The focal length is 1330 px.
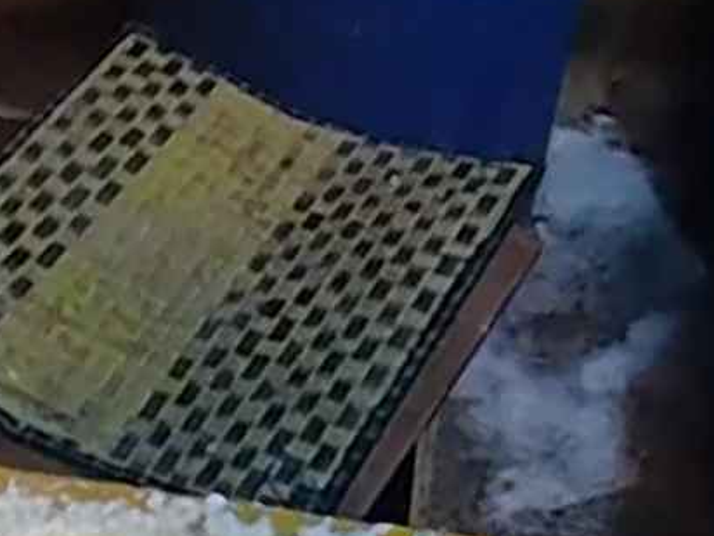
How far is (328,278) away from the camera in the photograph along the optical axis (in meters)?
1.226

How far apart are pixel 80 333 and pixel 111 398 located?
0.081 m

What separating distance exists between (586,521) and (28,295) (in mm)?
924

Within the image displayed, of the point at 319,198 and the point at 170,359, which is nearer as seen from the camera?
the point at 170,359

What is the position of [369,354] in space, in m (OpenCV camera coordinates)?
(0.011, 0.074, 1.144)

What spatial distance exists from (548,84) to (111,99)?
69.9cm

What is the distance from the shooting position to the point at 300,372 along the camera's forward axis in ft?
3.740

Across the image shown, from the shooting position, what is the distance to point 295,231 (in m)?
1.281

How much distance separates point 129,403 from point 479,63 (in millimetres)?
771

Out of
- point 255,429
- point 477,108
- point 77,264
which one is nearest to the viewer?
point 255,429

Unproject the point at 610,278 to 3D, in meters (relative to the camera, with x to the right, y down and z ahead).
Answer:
(0.391, 0.017, 2.089)

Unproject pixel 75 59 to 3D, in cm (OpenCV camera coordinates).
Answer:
(-46.5, -34.3, 220.0)

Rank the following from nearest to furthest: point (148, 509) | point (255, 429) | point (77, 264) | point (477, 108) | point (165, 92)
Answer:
point (148, 509) < point (255, 429) < point (77, 264) < point (165, 92) < point (477, 108)

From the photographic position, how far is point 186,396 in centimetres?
113.9

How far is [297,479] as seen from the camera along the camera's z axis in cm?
104.6

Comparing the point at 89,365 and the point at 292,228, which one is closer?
the point at 89,365

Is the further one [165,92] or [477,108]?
[477,108]

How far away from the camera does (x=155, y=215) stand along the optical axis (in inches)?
50.30

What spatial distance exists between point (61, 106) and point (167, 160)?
13.4 cm

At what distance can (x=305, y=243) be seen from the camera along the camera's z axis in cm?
127.1

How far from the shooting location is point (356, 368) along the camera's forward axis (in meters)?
1.134

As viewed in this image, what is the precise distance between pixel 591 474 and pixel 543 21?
2.015 feet

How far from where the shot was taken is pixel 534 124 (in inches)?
73.19
